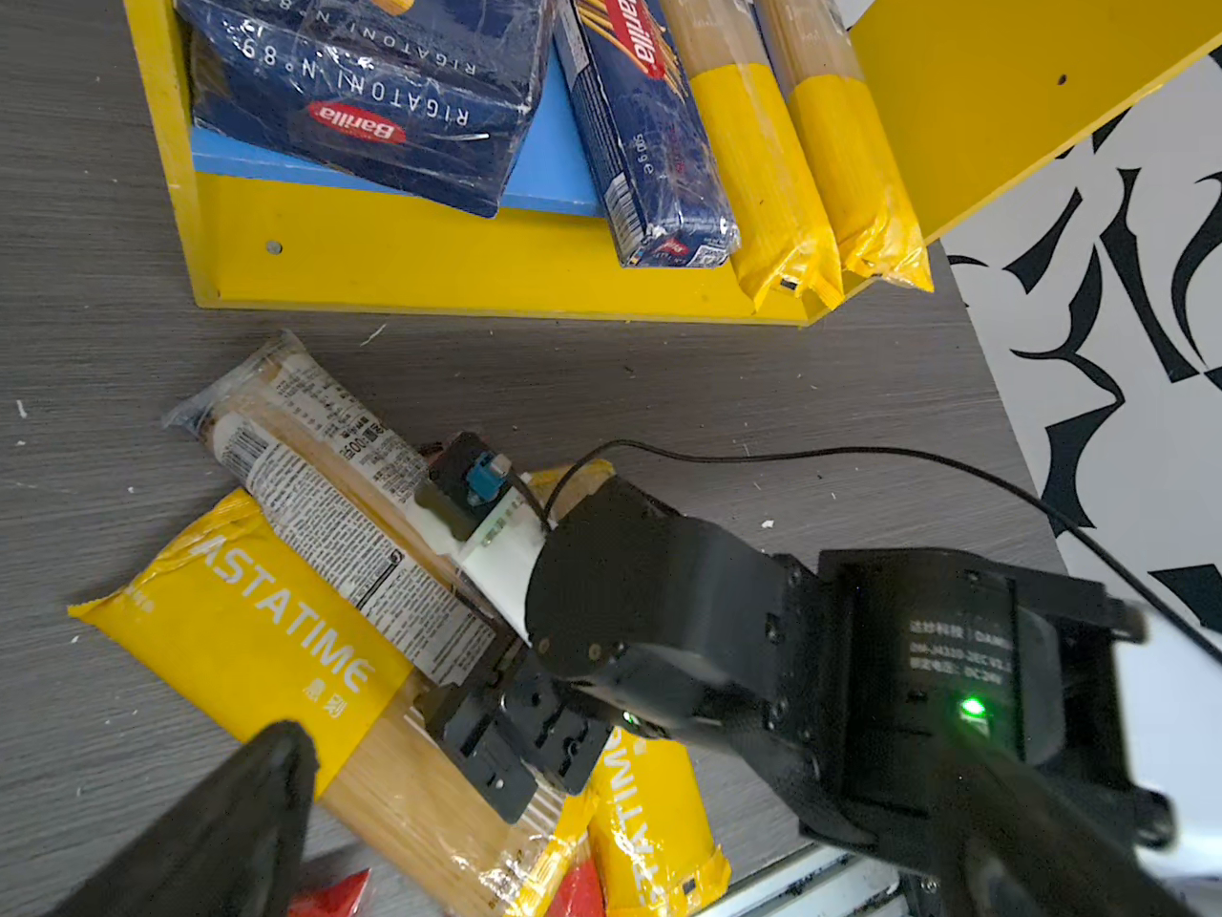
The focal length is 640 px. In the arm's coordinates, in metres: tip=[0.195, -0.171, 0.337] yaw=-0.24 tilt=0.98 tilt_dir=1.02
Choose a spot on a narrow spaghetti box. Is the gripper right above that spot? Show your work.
Narrow spaghetti box: pixel (630, 95)
Spot straight below the gripper: (372, 734)
Gap right in the picture ≈ 0.076 m
Gap up in the picture ≈ 0.301 m
Picture right, in the arm's axes = (cos(yaw), sin(yaw)) = (cos(-0.24), sin(-0.24)) = (0.971, -0.238)
Picture up, in the arm's axes = (-sin(yaw), cos(yaw)) = (0.238, 0.971)
Move = gap right × picture right + gap up × picture up = 0.076 × (0.971, -0.238) + 0.301 × (0.238, 0.971) = (0.145, 0.274) m
Goal = tip + move = (0.195, -0.171) + (0.145, 0.274) = (0.340, 0.103) m
Length of the move = √(0.145² + 0.274²) = 0.310 m
Lined up (within 0.02 m)? 0.310 ≥ 0.02, so no
